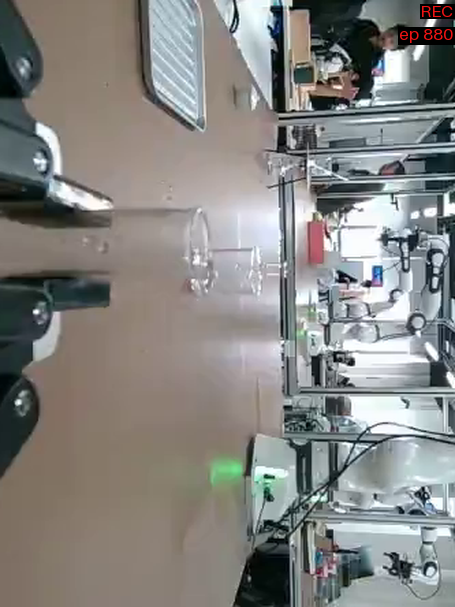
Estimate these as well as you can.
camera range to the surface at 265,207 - 158 centimetres
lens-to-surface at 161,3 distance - 66 centimetres
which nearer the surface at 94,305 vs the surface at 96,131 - the surface at 94,305
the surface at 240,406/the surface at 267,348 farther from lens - the surface at 267,348
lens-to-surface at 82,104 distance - 47 centimetres
